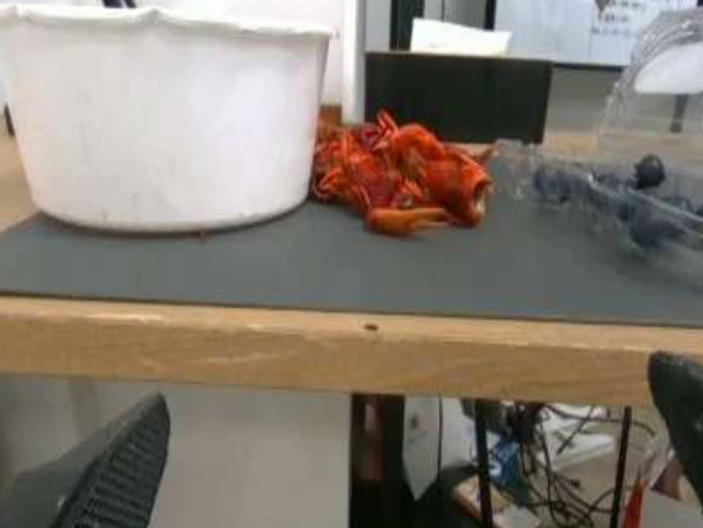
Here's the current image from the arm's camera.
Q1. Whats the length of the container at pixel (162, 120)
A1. 0.179 metres

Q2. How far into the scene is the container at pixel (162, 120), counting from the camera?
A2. 0.308 metres

